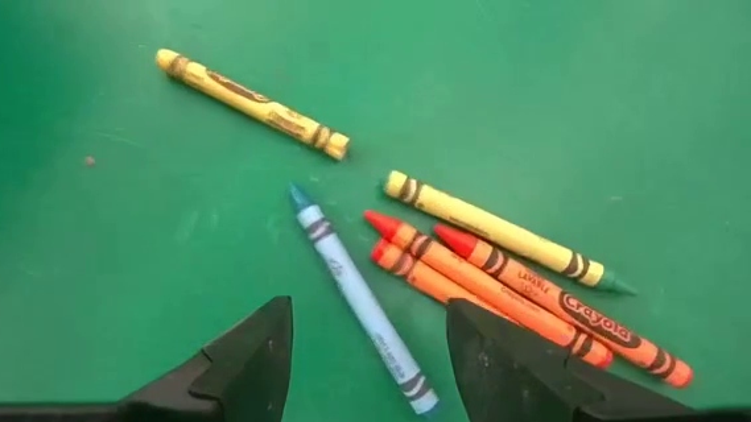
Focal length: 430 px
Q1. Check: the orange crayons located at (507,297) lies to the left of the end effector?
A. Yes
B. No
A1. B

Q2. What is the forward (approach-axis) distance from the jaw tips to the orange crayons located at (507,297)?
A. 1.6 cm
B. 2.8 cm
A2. B

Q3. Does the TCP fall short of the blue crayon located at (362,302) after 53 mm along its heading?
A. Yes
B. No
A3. B

